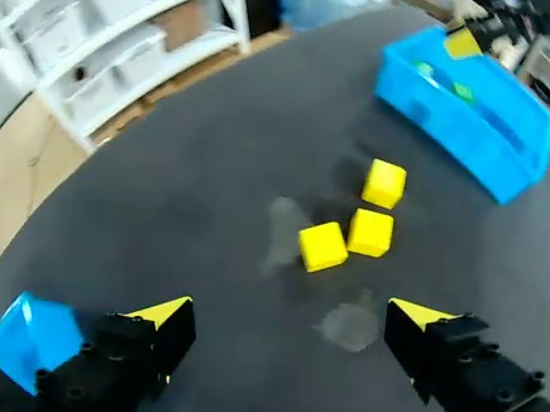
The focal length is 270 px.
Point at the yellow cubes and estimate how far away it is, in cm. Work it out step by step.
Position in the image: (324, 247)
Opposite edges: (316, 225), (328, 267)
Apparent size = √((328 - 316)² + (267 - 225)²) = 44 px
Actual size ≈ 3.5 cm
Depth = focal length × actual size / apparent size = 270 × 3.5 / 44 = 21.5 cm
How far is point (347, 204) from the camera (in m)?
0.254
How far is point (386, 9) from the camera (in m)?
0.452
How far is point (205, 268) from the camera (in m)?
0.228
